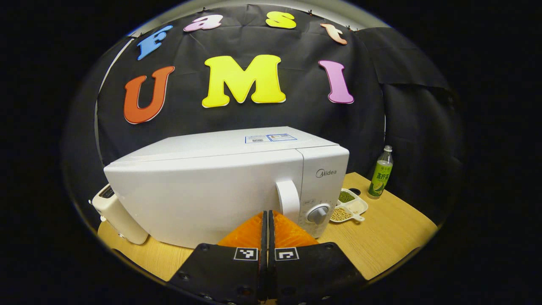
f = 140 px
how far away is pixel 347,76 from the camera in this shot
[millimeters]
546 millimeters.
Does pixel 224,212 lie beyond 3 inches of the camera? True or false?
True.
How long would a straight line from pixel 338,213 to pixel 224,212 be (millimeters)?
312 millimeters.
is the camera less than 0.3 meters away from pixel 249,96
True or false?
False.
